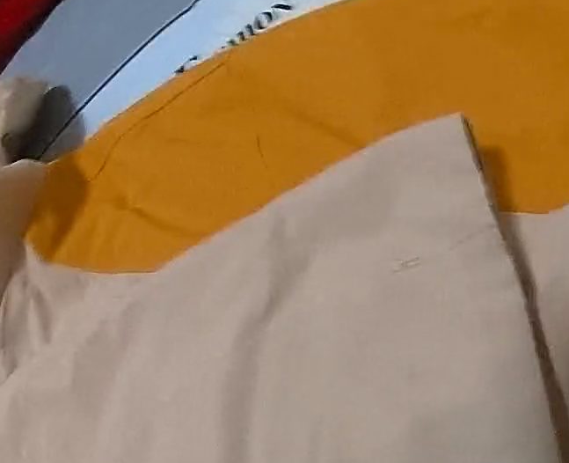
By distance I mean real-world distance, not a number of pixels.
The spot at (193, 403) is how far from the spot at (54, 374)?
Answer: 8.6 centimeters
How far back from the lens is the spot at (161, 382)?
Answer: 17.0 centimeters
camera to the spot at (194, 121) longer than camera to the spot at (97, 348)? True or false?
Answer: True
From where this photo was taken, how far away is the spot at (142, 412)?
Answer: 17.2 centimeters
Estimate depth: the spot at (558, 33).
Answer: 15.7 centimeters
Less than 10 centimeters between the lens and the spot at (193, 403)? True or false?
Answer: False
how far away is the spot at (54, 374) from the camera in this shot
Answer: 20.9 centimeters
